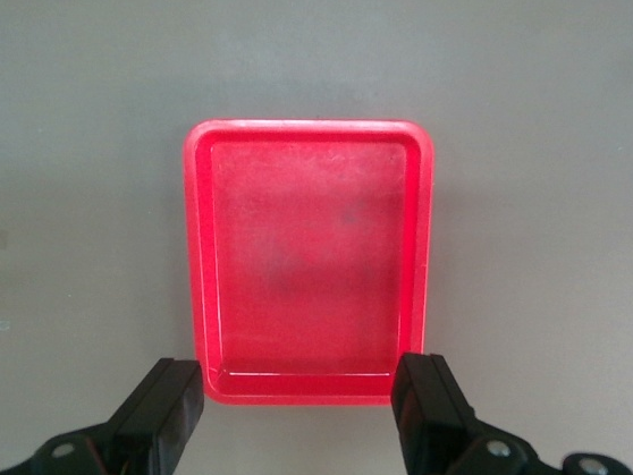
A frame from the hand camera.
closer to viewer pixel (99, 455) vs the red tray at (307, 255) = pixel (99, 455)
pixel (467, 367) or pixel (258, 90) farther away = pixel (467, 367)
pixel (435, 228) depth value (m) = 0.503
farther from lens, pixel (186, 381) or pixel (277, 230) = pixel (277, 230)
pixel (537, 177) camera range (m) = 0.486
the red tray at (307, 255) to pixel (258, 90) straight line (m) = 0.193
